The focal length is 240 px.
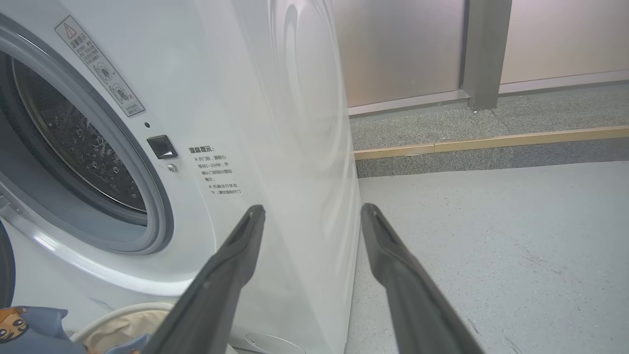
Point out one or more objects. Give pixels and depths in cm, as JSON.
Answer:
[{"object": "gold strip", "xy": [491, 140], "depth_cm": 77.8}]

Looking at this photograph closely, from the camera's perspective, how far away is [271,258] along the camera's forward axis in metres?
0.262

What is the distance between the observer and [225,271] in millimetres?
74

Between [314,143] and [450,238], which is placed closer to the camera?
[314,143]

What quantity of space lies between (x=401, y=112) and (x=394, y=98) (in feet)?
0.320

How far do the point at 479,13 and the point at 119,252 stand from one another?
3.944ft

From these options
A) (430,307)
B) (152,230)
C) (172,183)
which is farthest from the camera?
(152,230)

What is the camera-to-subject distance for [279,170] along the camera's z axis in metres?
0.236

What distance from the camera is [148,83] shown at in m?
0.172

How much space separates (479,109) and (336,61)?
2.543 ft

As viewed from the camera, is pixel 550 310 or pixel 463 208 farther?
pixel 463 208

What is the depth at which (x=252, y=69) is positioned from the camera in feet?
0.646

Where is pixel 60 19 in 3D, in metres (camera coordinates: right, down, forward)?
(-0.194, -0.121, 0.174)

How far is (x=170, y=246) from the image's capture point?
1.130ft

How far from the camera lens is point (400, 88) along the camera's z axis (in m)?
1.090

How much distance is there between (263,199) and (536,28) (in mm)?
1218

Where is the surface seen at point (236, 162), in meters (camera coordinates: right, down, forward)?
(-0.061, -0.011, 0.196)

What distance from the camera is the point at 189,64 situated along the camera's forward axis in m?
0.158
